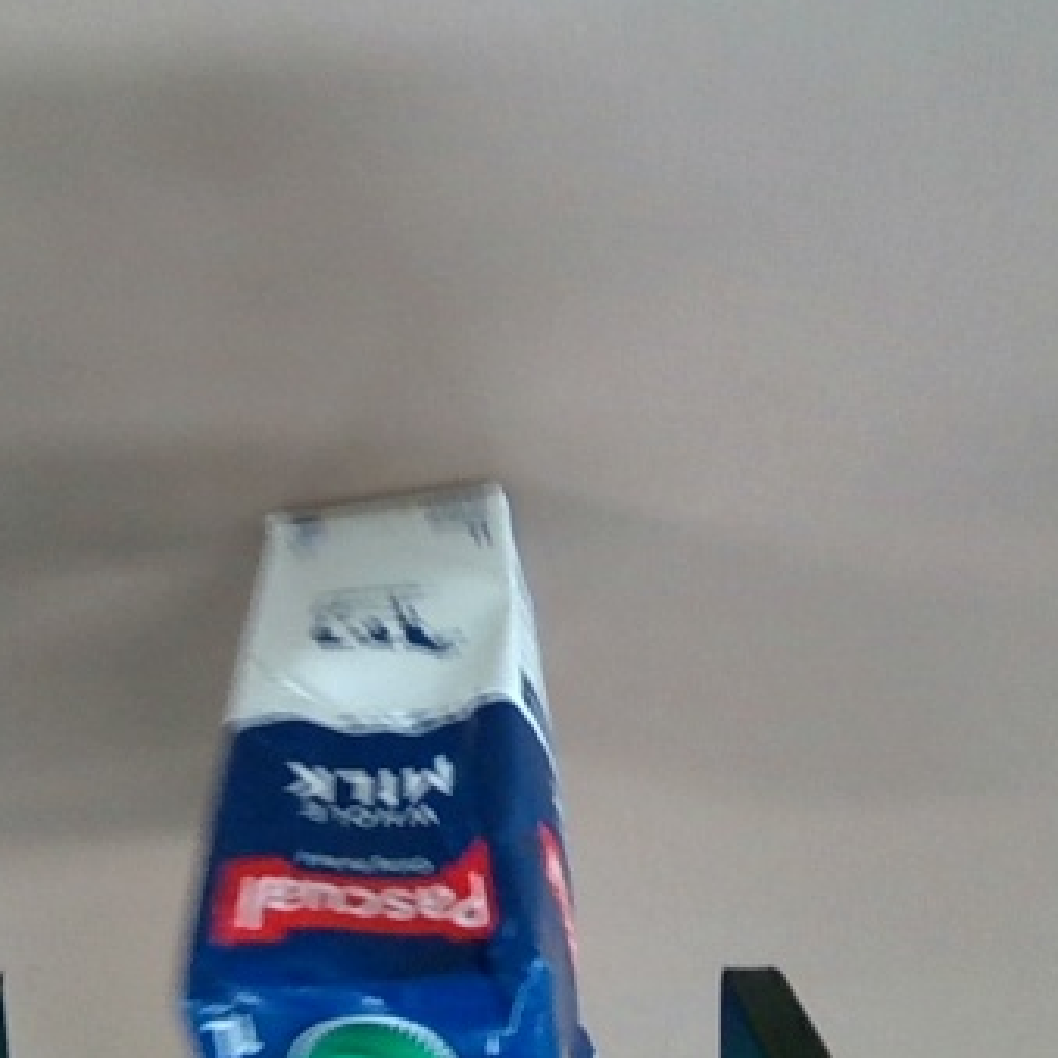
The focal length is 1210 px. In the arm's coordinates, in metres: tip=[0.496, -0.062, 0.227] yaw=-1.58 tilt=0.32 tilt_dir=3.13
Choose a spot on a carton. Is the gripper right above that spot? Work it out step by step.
Carton: at (391, 940)
Going straight down, the gripper lands at: (401, 427)
Offset right in the picture ≈ 0.000 m
Offset up in the picture ≈ -0.039 m
Picture right, in the arm's axes = (cos(yaw), sin(yaw)) = (cos(-1.58), sin(-1.58)) = (-0.009, -1.000)
Picture up, in the arm's axes = (-sin(yaw), cos(yaw)) = (1.000, -0.009)
Move = offset right × picture right + offset up × picture up = 0.000 × (-0.009, -1.000) + (-0.039) × (1.000, -0.009) = (-0.039, 0.000) m
Target = tip + move = (0.496, -0.062) + (-0.039, 0.000) = (0.457, -0.062) m
Distance to move = √((-0.039)² + 0.000²) = 0.039 m
Lined up (within 0.02 m)? 0.039 ≥ 0.02, so no
